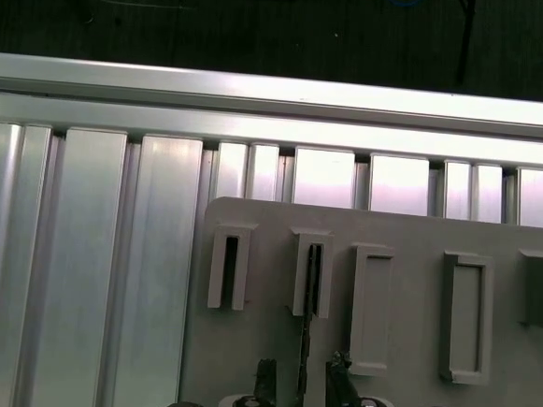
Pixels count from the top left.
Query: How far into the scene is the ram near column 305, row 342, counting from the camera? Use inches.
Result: roughly 6.5 in
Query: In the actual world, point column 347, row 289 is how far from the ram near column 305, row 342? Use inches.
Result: roughly 1.3 in
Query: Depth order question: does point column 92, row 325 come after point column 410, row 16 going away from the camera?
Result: no
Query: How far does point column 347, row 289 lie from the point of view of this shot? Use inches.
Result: roughly 7.0 in
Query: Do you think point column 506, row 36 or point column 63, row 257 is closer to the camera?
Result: point column 63, row 257
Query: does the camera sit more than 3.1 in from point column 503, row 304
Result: yes
